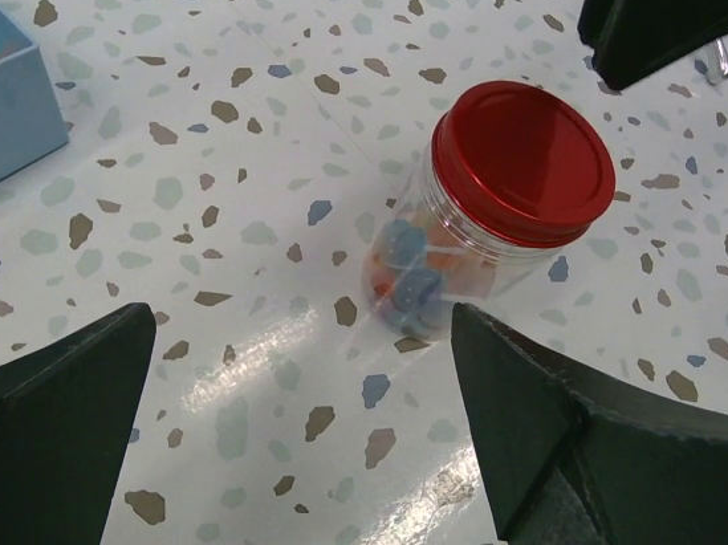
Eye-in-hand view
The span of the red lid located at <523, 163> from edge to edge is 0.06 m.
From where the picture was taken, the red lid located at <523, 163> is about 0.17 m away.
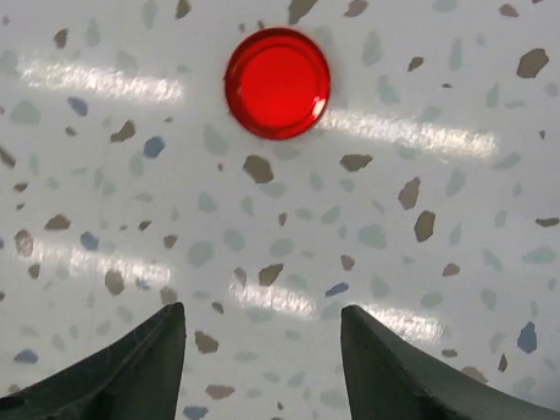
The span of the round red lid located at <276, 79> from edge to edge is 0.06 m.
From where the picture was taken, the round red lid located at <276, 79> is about 0.29 m away.
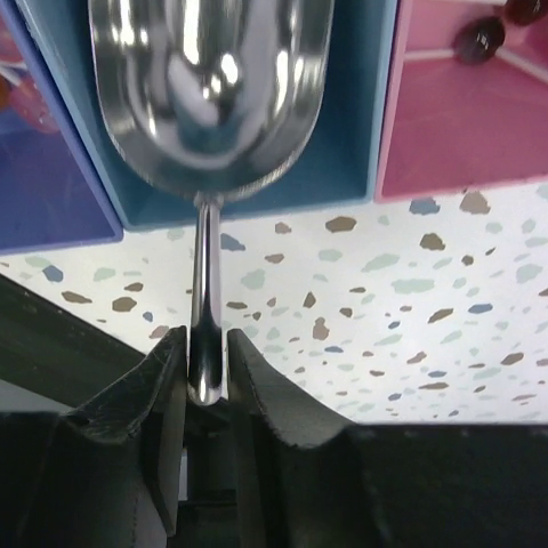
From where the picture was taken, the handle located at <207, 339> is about 0.12 m away.
